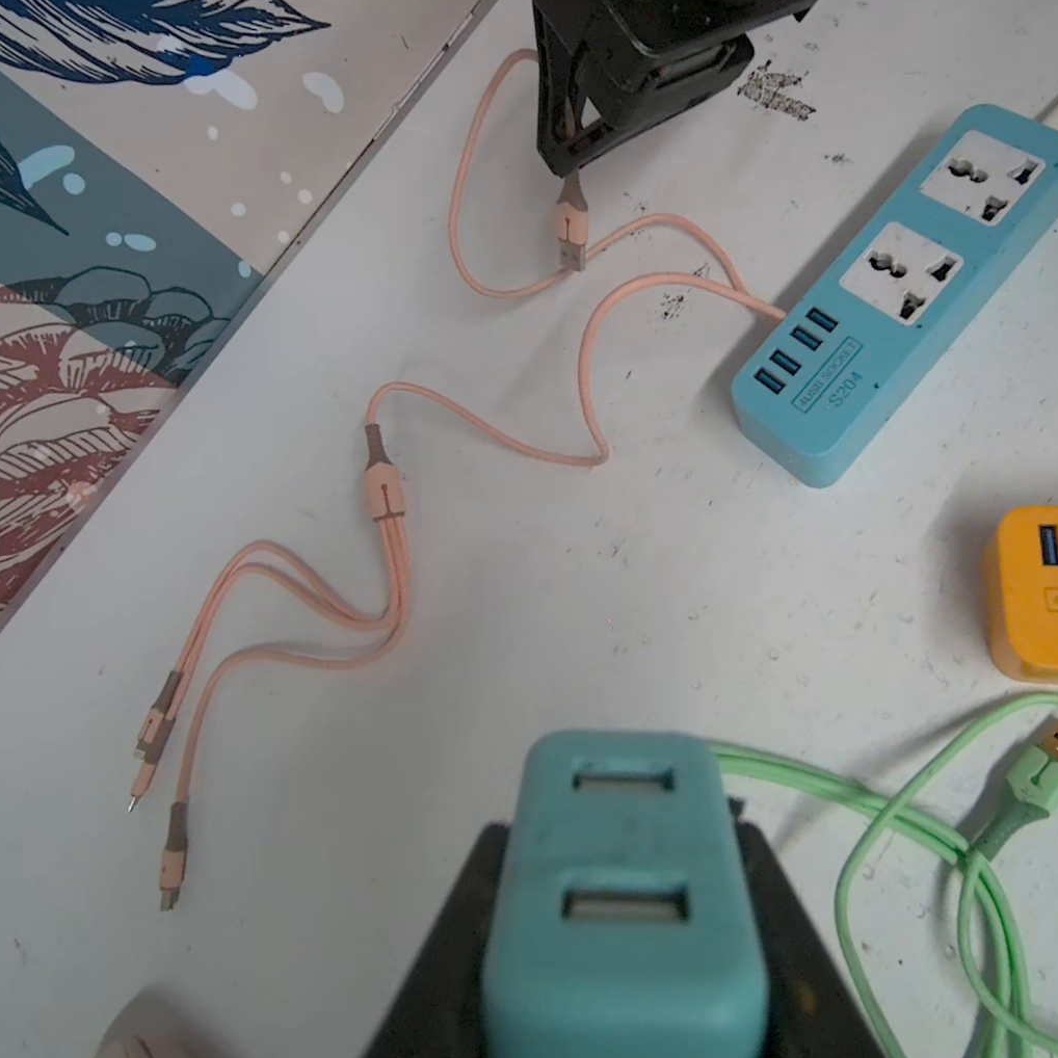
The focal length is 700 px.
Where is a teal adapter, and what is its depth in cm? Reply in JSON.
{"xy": [625, 967], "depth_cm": 6.1}
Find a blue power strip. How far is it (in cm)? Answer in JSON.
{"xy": [957, 226], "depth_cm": 27.2}
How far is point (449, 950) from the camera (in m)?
0.071
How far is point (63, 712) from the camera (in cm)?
36.3
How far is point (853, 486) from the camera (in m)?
0.280
